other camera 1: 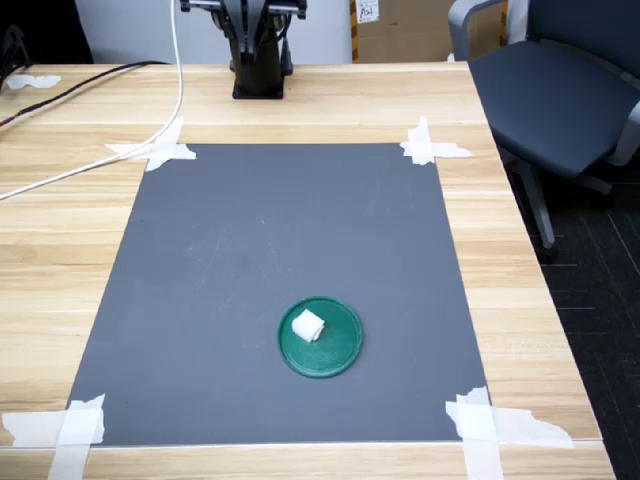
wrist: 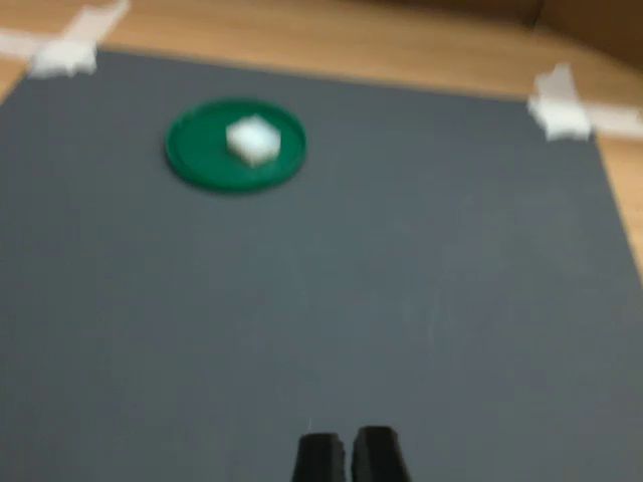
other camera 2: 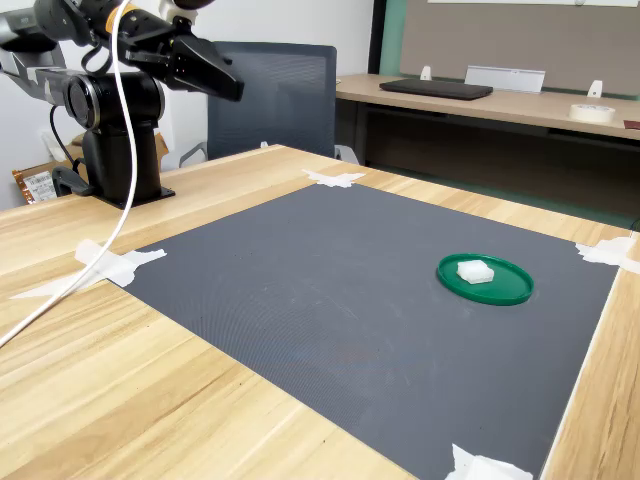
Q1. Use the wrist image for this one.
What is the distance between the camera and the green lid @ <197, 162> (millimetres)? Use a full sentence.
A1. The camera is separated from the green lid @ <197, 162> by 367 mm.

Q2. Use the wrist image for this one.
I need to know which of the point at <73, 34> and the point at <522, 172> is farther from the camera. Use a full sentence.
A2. Of the two, the point at <73, 34> and the point at <522, 172>, the farther is the point at <73, 34>.

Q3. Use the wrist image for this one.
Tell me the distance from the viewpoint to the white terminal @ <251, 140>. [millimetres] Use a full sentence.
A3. By my estimate, the white terminal @ <251, 140> is 372 mm from the camera.

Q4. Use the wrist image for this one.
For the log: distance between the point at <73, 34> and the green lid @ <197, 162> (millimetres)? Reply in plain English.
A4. Straight-line distance, the point at <73, 34> to the green lid @ <197, 162>: 186 mm.

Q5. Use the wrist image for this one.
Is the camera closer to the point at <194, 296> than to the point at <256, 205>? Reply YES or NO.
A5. YES

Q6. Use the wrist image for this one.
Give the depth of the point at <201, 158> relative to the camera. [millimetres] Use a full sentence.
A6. The distance between the lens and the point at <201, 158> is 370 mm.

